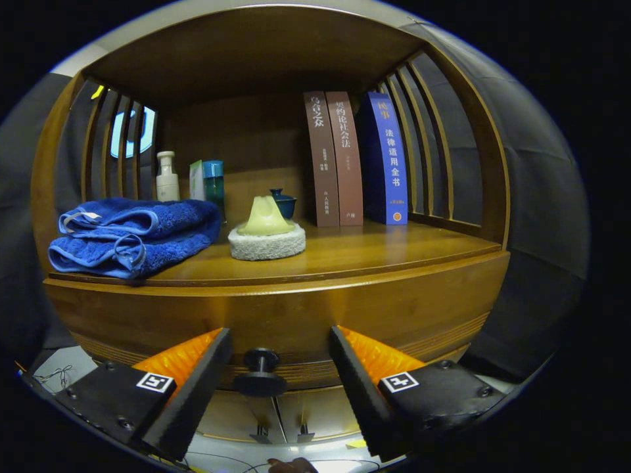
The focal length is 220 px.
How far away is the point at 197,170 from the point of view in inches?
13.41

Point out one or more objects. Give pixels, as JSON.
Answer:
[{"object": "drawer knob", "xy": [259, 371]}]

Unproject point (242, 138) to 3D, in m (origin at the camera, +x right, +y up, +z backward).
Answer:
(-0.159, 0.263, -0.430)

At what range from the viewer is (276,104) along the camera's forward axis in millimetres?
421

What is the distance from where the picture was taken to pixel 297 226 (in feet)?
0.692

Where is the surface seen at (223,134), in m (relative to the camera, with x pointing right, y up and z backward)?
(-0.205, 0.281, -0.419)

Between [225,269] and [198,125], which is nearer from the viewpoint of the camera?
[225,269]

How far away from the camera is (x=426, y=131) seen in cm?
29.2

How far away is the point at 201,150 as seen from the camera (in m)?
0.419

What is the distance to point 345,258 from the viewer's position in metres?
0.172

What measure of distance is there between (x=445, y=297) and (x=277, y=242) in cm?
15.2

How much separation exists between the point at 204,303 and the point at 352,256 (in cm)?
11.9

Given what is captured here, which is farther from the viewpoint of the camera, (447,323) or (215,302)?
(447,323)

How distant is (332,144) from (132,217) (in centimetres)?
28.6

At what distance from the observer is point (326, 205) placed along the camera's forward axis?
0.323m

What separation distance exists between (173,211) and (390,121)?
342mm

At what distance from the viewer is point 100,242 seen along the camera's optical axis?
0.113 m

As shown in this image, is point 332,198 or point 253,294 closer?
point 253,294
